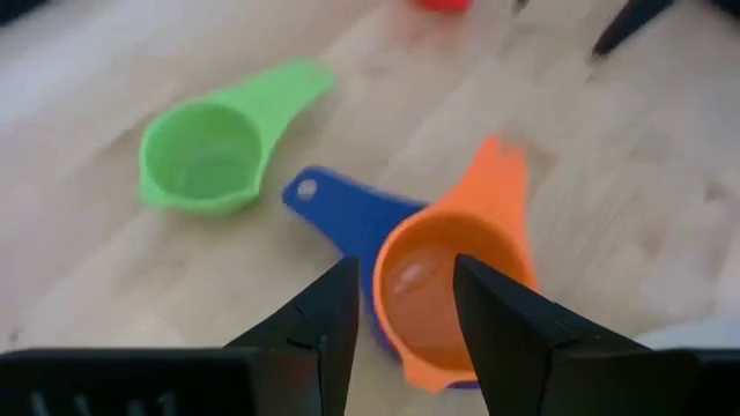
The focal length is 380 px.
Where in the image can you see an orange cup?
[434, 288]
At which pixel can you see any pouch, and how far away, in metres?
I can't spot any pouch.
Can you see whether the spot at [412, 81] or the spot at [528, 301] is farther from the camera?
The spot at [412, 81].
